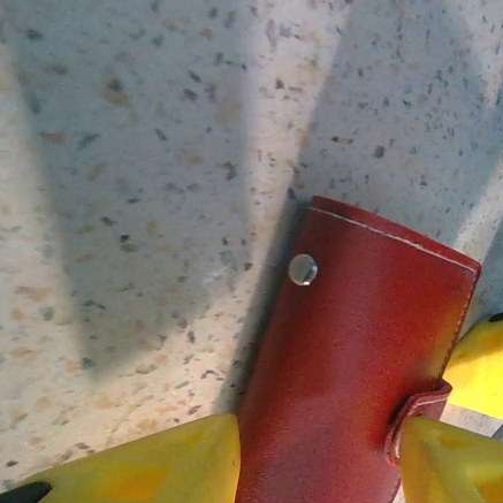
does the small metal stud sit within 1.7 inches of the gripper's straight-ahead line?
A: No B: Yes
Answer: B
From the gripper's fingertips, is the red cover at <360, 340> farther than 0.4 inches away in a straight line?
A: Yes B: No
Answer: A
